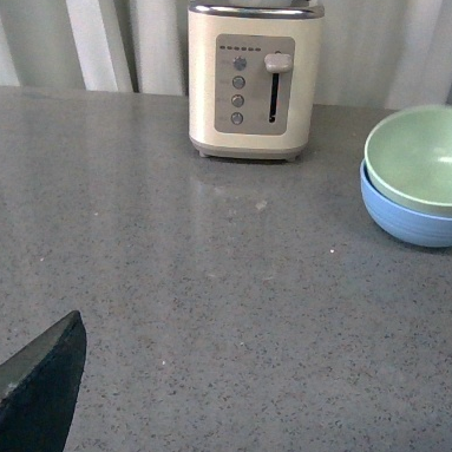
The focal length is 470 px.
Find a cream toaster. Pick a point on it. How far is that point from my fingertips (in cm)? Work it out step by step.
Where the fingertips would meet: pixel (274, 329), depth ≈ 10.2 cm
Cream toaster: pixel (255, 70), depth ≈ 51.5 cm
Forward = object depth - fingertip depth = 51.5 - 10.2 = 41.3 cm
Right of the fingertips ≈ 1.5 cm
Down from the fingertips ≈ -19.6 cm
Total distance = √(forward² + right² + down²) = √(41.3² + 1.5² + (-19.6)²) = 45.7 cm
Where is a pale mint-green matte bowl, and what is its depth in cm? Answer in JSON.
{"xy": [444, 161], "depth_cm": 49.3}
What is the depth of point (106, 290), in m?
0.381
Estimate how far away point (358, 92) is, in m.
0.776
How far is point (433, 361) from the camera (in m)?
0.330
